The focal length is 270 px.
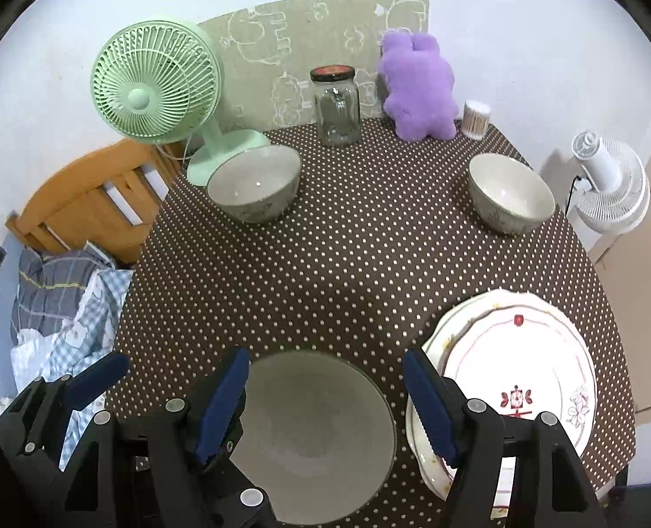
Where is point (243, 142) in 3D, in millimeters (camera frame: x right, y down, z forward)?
(-155, -233, 462)

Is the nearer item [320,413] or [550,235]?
[320,413]

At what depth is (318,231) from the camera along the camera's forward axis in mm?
338

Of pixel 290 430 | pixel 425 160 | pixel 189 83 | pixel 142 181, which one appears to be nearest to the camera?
pixel 290 430

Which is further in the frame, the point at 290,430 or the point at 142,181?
the point at 142,181

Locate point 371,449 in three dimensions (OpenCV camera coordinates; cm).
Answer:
(2.7, 10.8, 13.0)

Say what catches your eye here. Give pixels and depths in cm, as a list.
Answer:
- wide grey bowl [314,437]: 14.4 cm
- dotted tablecloth [349,266]: 30.2 cm
- stacked plates [520,375]: 18.2 cm

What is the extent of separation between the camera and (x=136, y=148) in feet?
1.540

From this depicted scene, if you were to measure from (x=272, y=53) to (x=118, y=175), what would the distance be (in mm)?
479

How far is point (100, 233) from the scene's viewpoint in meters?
0.671

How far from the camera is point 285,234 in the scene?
1.125ft

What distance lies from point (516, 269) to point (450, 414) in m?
0.288

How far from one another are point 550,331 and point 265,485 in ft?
0.880

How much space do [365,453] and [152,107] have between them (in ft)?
1.422

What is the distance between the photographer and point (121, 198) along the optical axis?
1.961 feet

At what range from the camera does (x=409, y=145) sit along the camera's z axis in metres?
0.434

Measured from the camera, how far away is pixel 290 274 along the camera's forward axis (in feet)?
1.004

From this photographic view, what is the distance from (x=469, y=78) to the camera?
417 millimetres
